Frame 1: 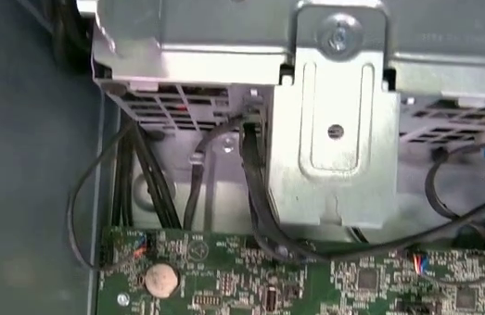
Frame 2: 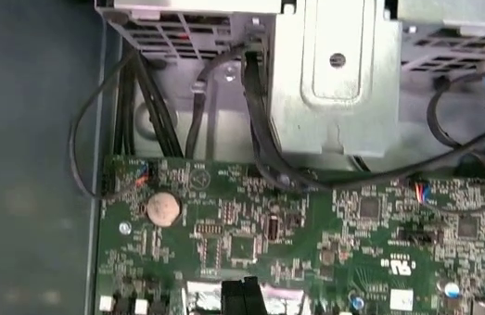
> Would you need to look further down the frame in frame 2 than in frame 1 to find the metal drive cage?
no
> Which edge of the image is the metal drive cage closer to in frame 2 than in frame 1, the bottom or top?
top
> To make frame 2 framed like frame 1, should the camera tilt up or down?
up
